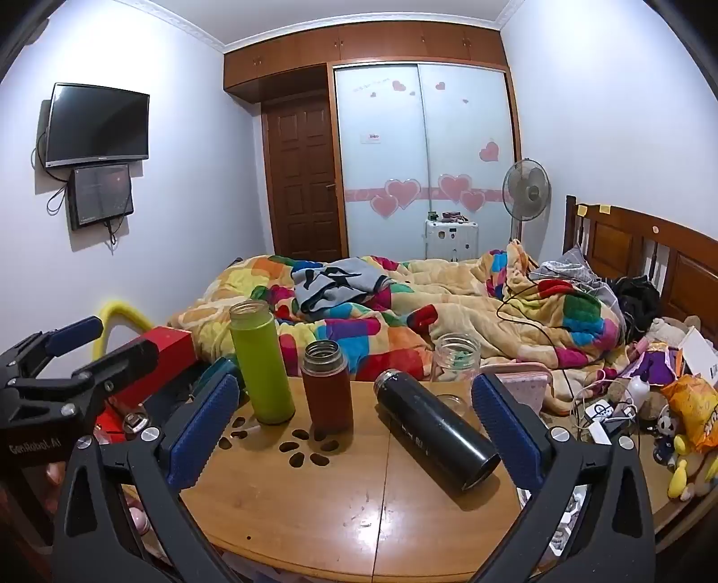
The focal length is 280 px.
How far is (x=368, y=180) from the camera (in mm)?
2129

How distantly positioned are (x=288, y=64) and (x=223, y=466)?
2675 mm

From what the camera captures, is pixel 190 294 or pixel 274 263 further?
pixel 190 294

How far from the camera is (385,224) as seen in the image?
2244 mm

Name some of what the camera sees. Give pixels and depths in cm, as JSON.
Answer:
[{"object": "black flask", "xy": [435, 430], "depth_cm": 28.2}, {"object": "brown flask", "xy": [327, 388], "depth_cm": 32.4}]

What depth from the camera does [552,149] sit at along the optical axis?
4.270ft

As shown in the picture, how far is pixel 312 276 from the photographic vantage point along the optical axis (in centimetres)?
101.0

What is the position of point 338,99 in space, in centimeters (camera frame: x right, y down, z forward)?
(-12.0, -164.3, 187.6)

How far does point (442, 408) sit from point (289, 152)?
117.32 inches

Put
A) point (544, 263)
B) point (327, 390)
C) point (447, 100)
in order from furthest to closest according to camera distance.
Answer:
point (447, 100) > point (544, 263) > point (327, 390)

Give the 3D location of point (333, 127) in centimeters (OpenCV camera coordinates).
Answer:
(-15.6, -136.4, 191.7)

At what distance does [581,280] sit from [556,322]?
0.581ft

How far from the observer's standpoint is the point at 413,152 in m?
1.978

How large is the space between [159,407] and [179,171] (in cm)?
168.9

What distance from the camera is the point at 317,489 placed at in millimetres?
269

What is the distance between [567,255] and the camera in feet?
4.034

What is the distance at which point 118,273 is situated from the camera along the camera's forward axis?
1085mm

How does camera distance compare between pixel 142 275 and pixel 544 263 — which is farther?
pixel 142 275
